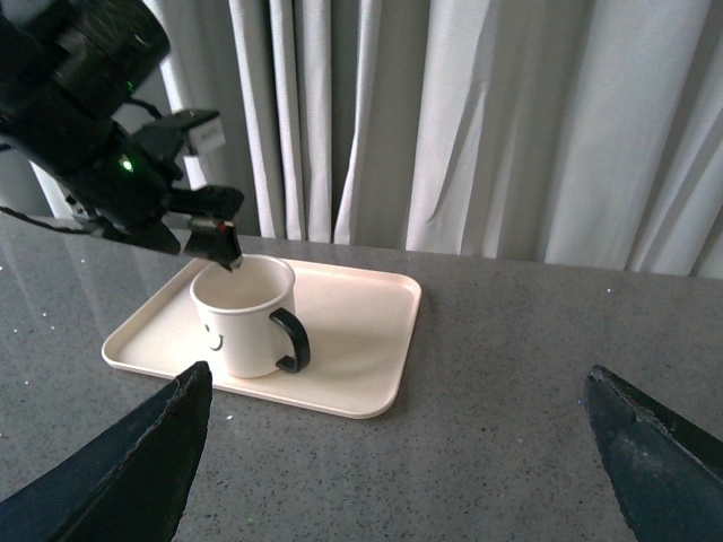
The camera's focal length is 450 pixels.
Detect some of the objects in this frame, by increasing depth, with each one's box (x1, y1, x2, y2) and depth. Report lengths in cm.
- white mug: [190, 255, 311, 378]; 38.5 cm
- beige tray: [102, 260, 421, 419]; 50.1 cm

